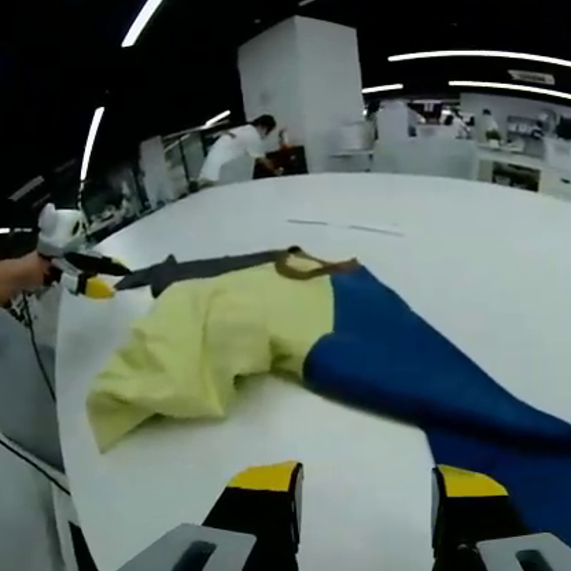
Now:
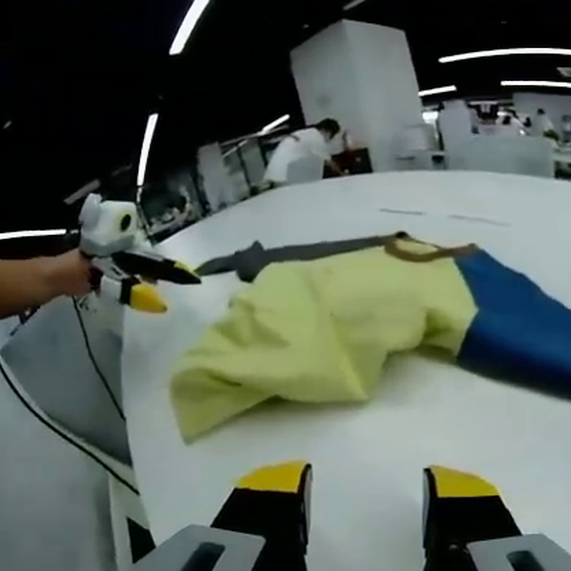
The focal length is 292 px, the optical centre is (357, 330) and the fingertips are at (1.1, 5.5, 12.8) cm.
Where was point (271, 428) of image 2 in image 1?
[157, 442]
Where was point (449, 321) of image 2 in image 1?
[289, 346]
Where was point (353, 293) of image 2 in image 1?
[228, 315]
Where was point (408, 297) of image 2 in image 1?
[261, 324]
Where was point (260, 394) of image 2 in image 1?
[145, 412]
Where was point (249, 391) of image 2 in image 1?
[138, 409]
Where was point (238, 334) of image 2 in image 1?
[132, 358]
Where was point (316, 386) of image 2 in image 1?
[184, 405]
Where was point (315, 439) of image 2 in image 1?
[187, 453]
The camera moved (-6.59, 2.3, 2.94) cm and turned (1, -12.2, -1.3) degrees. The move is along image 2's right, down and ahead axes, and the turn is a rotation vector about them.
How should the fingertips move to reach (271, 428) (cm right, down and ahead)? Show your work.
In image 1: (157, 442)
Lens distortion: too large to triangulate
Depth by eye ~ 18.3 cm
Right of the camera ~ -5.9 cm
Down from the camera ~ 6.7 cm
From the fingertips = (right, down, depth) - fingertips = (-5.9, 6.7, 18.3) - (1.1, 5.5, 12.8) = (-7.0, 1.2, 5.5) cm
Would the fingertips close on that exact spot? no
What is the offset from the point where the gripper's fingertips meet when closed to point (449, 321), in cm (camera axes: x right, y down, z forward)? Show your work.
In image 1: (289, 346)
Lens distortion: small
Without the rotation = (289, 346) rotated by (-1, 12.2, 1.3) degrees = (352, 350)
Disparity in x = 352 - 449 = -97 px
Pixels from centre = 352 - 357 = -5 px
Depth = (focal length * move right - pixels from centre * move ahead) / disparity = (292 * (-6.59) - (-5) * 2.94) / (-97) = (-1924.28 - (-14.7)) / (-97) = -1909.58 / (-97) = 19.7 cm
Right of the camera ~ 6.4 cm
Down from the camera ~ -0.6 cm
From the fingertips = (right, down, depth) - fingertips = (6.4, -0.6, 19.7) - (1.1, 5.5, 12.8) = (5.3, -6.1, 6.9) cm
Would the fingertips close on that exact spot? no
